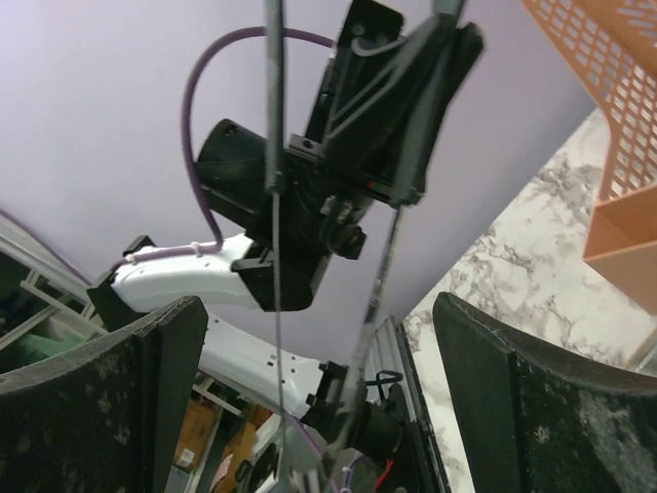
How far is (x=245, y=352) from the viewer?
0.505 metres

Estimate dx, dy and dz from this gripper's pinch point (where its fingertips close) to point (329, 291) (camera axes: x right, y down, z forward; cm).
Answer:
(0.1, 6.3, 65.0)

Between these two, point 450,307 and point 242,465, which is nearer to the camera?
point 450,307

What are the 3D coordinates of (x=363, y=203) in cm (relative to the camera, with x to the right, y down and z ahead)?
(2.1, -3.0, 26.5)

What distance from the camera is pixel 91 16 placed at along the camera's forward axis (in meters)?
0.639

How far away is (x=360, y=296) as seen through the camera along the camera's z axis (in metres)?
0.801

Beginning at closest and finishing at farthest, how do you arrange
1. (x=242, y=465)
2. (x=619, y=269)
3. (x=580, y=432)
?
1. (x=580, y=432)
2. (x=619, y=269)
3. (x=242, y=465)

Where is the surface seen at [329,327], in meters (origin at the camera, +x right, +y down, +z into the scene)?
(-0.005, 0.160, 0.829)

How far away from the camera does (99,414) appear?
8.3 cm

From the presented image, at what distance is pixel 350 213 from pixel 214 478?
97.43 inches

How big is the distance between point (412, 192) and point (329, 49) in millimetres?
583

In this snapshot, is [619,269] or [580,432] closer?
[580,432]

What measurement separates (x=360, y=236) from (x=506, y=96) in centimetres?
50.5

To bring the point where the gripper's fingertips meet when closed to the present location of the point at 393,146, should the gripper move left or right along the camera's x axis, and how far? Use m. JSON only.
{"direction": "right", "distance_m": 0.035}

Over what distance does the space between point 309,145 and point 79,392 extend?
167 mm

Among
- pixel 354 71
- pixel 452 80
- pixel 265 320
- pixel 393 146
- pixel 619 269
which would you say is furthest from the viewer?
pixel 265 320

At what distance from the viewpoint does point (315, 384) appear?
0.504 metres

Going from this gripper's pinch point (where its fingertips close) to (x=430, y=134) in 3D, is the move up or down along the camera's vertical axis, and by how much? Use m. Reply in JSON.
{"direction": "up", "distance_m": 0.064}

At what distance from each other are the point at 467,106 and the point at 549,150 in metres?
0.166

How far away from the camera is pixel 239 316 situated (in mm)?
822

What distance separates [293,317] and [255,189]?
0.567 metres

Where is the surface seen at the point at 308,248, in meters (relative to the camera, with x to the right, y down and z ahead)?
(-0.018, -0.001, 0.316)

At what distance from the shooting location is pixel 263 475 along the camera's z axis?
86.3 cm

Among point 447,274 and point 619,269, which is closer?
point 619,269

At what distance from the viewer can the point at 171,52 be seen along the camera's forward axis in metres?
0.654

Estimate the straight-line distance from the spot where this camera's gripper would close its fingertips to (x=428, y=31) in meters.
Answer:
0.110

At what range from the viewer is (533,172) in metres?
0.707
